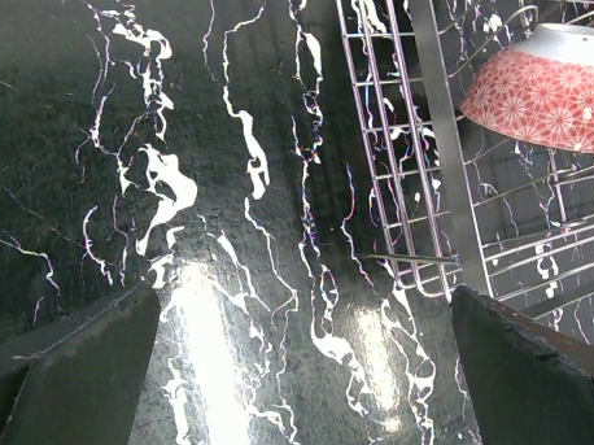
> Compute the distance between the fingertips and the rack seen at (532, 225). Measure in millimetres.
329
> Compute the distance between the fingertips and the bowl seen at (563, 91). Measure in millimetres.
214
